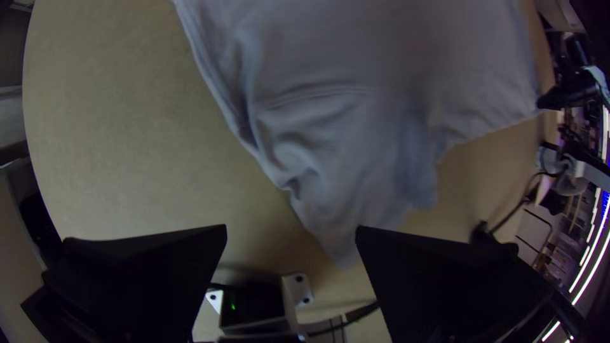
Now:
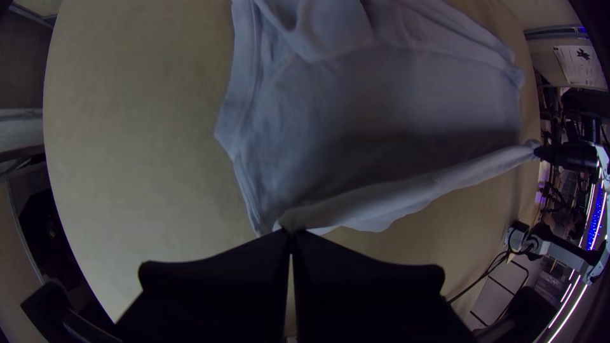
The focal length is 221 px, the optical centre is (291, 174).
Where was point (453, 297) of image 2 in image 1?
[494, 226]
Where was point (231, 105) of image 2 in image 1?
out of view
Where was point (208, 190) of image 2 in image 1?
[154, 50]
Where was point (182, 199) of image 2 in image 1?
[128, 69]
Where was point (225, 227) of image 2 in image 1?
[171, 89]
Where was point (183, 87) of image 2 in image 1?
out of view
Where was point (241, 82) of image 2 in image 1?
out of view
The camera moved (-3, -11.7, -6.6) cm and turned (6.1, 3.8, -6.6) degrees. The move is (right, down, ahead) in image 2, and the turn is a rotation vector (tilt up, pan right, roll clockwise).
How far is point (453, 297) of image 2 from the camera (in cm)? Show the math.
Match in image 1: (494, 226)
Lens distortion: too large to triangulate
Depth by eye: about 33.5 cm
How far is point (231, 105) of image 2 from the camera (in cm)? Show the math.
Match in image 1: out of view, so can't triangulate
Depth by eye: about 19.2 cm
